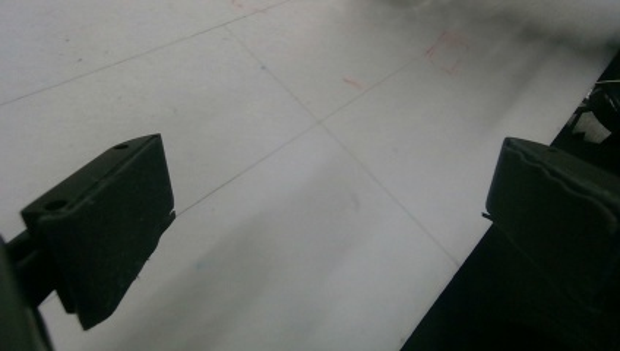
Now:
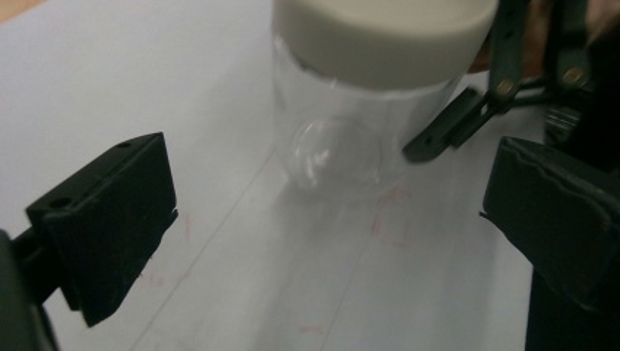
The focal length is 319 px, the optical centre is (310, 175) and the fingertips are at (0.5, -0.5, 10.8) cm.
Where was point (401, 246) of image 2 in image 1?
[447, 72]
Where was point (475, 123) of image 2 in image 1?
out of view
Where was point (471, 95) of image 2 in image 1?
out of view
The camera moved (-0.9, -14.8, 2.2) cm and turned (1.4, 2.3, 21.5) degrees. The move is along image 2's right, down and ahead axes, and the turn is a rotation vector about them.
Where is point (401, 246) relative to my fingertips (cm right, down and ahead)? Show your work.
In image 1: (447, 72)
Lens distortion: small
Without the rotation = (447, 72) rotated by (-1.4, -2.3, -21.5) degrees = (387, 42)
Disparity in y = 42 − 246 = -204 px
Pixels from centre = 42 − 175 = -133 px
Depth = (focal length × move down − pixels from centre × move ahead) / disparity = (319 × (-14.8) − (-133) × 2.2) / (-204) = (-4721.2 − (-292.6)) / (-204) = -4428.6 / (-204) = 21.7 cm
Right of the camera = (x − centre x) × depth / focal length = (401 − 310) × 21.7 / 319 = 6.2 cm
Down from the camera = (y − centre y) × depth / focal length = (246 − 175) × 21.7 / 319 = 4.8 cm
From the fingertips = (right, down, depth) − fingertips = (6.2, 4.8, 21.7) − (0.5, -0.5, 10.8) = (5.7, 5.3, 10.9) cm
Between the fingers? no
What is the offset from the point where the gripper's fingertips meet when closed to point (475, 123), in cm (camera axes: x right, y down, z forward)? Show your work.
In image 1: out of view, so can't triangulate
Estimated depth ≈ 16.0 cm
Right of the camera = (x − centre x) × depth / focal length = (475 − 310) × 16.0 / 319 = 8.3 cm
Down from the camera = (y − centre y) × depth / focal length = (123 − 175) × 16.0 / 319 = -2.6 cm
From the fingertips = (right, down, depth) − fingertips = (8.3, -2.6, 16.0) − (0.5, -0.5, 10.8) = (7.8, -2.1, 5.2) cm
Between the fingers? no
